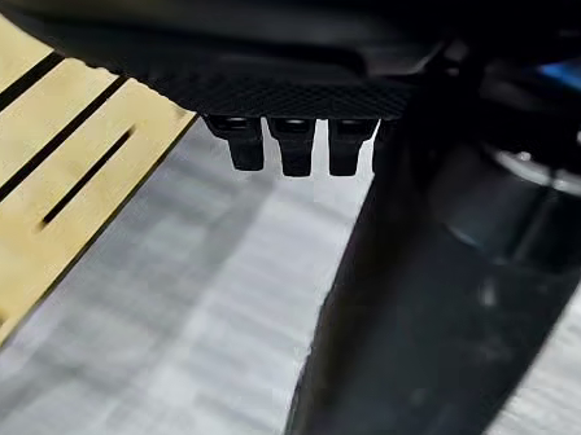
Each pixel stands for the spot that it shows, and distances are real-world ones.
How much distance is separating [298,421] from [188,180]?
2.534 feet

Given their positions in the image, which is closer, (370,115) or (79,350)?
(370,115)

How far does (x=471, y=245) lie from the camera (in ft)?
0.15

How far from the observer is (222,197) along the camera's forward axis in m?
0.80

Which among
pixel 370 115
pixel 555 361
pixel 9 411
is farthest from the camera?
pixel 555 361

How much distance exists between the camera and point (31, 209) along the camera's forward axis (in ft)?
1.65

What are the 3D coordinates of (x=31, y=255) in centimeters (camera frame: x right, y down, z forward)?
(-32.7, 4.9, 54.4)

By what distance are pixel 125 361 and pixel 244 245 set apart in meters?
0.26

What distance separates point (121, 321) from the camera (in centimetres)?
66.7

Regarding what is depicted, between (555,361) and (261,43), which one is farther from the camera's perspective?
(555,361)

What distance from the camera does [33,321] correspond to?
0.65m

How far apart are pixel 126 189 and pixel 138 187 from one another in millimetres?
104

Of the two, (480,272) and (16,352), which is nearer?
(480,272)

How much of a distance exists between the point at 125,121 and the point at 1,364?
396 mm

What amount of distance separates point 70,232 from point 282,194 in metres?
0.38

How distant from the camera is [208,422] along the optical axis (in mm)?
604

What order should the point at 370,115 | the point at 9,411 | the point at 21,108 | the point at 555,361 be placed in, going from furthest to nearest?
the point at 555,361 → the point at 9,411 → the point at 21,108 → the point at 370,115

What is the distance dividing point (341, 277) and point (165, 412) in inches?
25.21

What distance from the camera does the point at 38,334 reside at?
0.65m

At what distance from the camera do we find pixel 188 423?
1.972 feet

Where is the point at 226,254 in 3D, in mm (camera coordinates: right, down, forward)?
(-116, 68, 744)

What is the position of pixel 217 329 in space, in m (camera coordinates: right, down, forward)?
(-0.120, 0.186, 0.673)

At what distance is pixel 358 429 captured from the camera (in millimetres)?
67
